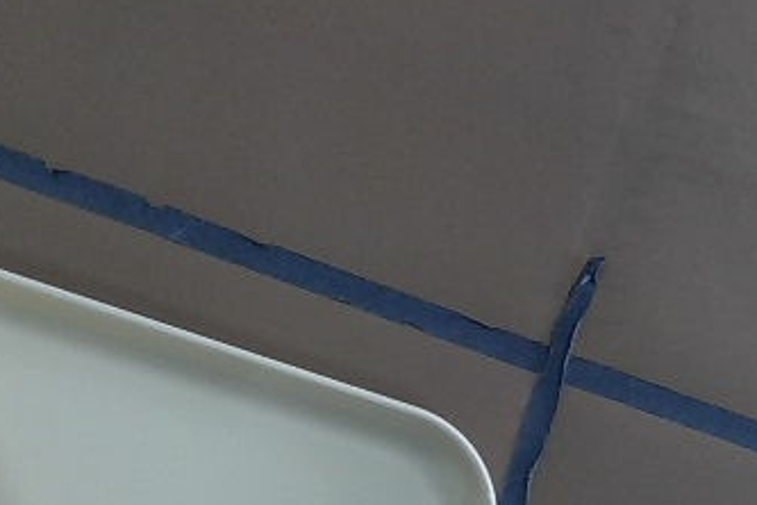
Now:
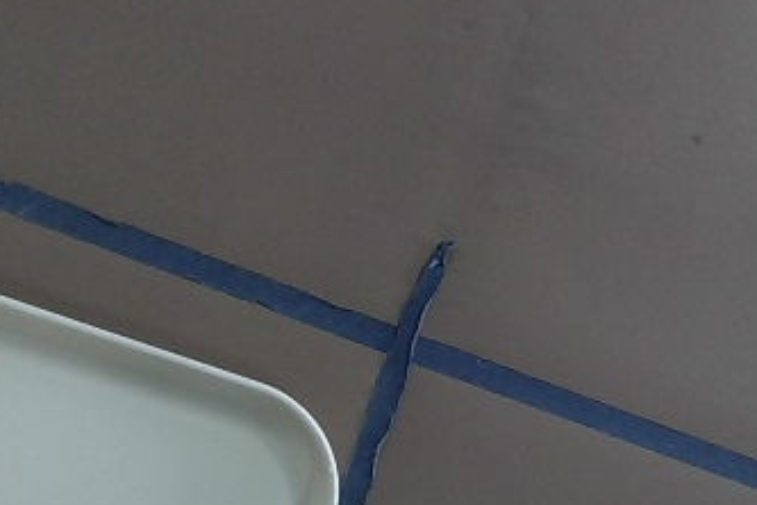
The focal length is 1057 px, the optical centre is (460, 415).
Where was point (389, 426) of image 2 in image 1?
[543, 449]
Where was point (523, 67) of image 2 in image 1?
[673, 74]
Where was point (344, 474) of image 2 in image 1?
[499, 499]
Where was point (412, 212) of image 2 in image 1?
[562, 228]
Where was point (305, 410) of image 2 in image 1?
[463, 436]
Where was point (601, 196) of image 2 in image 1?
[754, 207]
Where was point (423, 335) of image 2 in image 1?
[576, 355]
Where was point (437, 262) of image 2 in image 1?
[588, 279]
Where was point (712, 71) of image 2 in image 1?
out of view
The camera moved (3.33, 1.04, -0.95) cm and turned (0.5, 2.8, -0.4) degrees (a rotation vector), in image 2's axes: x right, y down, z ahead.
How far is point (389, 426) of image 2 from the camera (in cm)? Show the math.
Match in image 1: (543, 449)
Lens distortion: small
Corrected for the turn = (543, 449) rotated by (-0.5, -2.8, 0.4) degrees = (491, 459)
Parallax in x = 491 - 389 = 102 px
Pixels from centre = 491 - 460 = 31 px
Depth = (focal length * move right - pixels from centre * move ahead) / parallax = (1057 * 3.33 - 31 * (-0.95)) / 102 = (3519.81 - (-29.45)) / 102 = 3549.26 / 102 = 34.8 cm
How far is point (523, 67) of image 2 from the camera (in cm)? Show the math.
Match in image 1: (673, 74)
Lens distortion: small
Corrected for the turn = (673, 74) rotated by (-0.5, -2.8, 0.4) degrees = (622, 88)
Parallax in x = 622 - 523 = 99 px
Pixels from centre = 622 - 460 = 162 px
Depth = (focal length * move right - pixels from centre * move ahead) / parallax = (1057 * 3.33 - 162 * (-0.95)) / 99 = (3519.81 - (-153.9)) / 99 = 3673.71 / 99 = 37.1 cm
